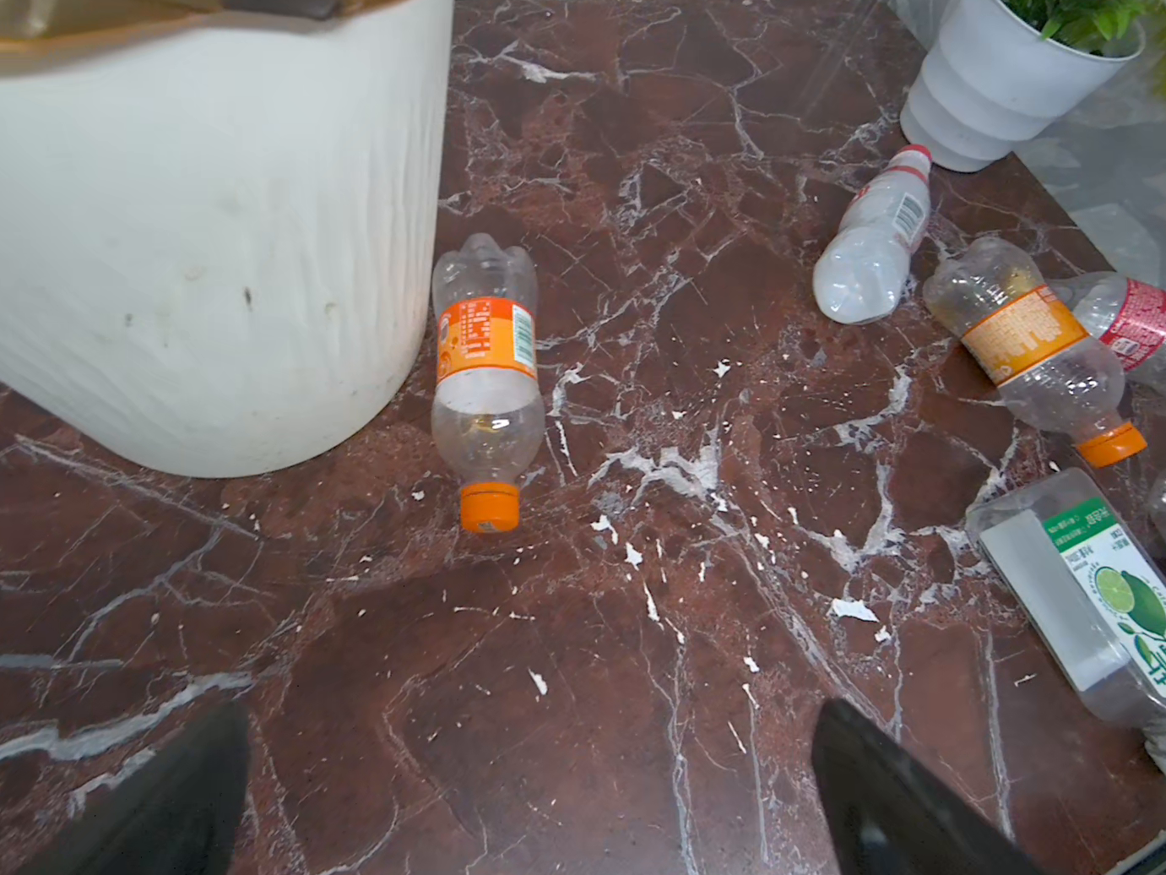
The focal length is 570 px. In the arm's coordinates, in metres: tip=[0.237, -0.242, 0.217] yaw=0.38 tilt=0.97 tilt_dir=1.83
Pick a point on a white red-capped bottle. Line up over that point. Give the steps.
White red-capped bottle: at (861, 272)
Where the gripper would land: (456, 733)
Gap right in the picture ≈ 0.246 m
Gap up in the picture ≈ 0.250 m
Picture right, in the arm's axes = (cos(yaw), sin(yaw)) = (cos(0.38), sin(0.38)) = (0.929, 0.371)
Picture up, in the arm's axes = (-sin(yaw), cos(yaw)) = (-0.371, 0.929)
Move = gap right × picture right + gap up × picture up = 0.246 × (0.929, 0.371) + 0.250 × (-0.371, 0.929) = (0.136, 0.324) m
Goal = tip + move = (0.237, -0.242) + (0.136, 0.324) = (0.373, 0.082) m
Distance to move = √(0.136² + 0.324²) = 0.351 m
Already lined up (within 0.02 m)? 0.351 ≥ 0.02, so no
